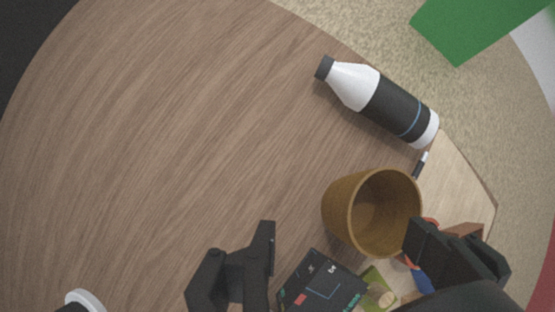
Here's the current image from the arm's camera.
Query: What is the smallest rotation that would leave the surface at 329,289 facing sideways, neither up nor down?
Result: 90°
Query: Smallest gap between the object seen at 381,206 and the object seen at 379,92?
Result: 2.4 inches
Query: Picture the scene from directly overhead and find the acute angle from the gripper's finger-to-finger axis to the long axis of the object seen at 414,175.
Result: 52°
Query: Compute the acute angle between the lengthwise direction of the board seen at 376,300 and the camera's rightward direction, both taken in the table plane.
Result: 53°
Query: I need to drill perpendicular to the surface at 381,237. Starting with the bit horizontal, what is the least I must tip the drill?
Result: 2°
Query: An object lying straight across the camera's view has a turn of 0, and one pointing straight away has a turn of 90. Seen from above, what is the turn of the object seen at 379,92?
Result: 26°
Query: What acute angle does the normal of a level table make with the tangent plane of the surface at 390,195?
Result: 3°
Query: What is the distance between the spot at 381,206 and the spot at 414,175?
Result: 2.7 inches
